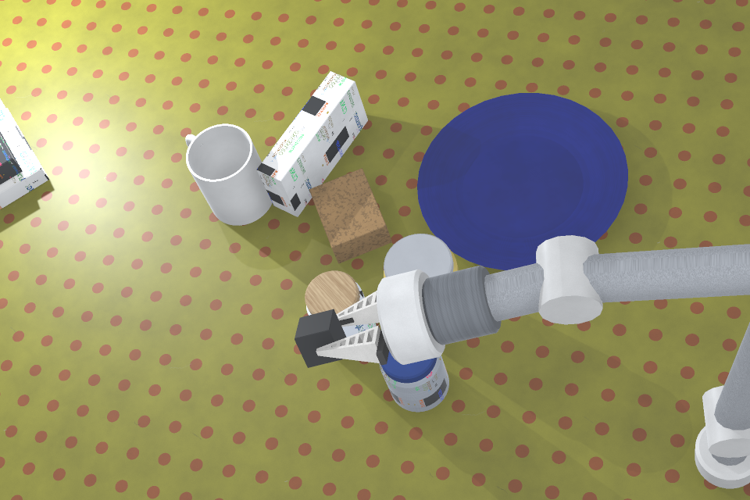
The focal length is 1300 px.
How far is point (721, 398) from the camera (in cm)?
129.8
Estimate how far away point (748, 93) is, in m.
1.672
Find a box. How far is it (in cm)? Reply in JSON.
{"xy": [350, 216], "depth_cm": 164.3}
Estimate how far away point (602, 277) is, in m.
1.102
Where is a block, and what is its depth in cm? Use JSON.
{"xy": [318, 336], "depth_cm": 117.5}
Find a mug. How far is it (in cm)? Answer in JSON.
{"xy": [222, 161], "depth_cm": 173.1}
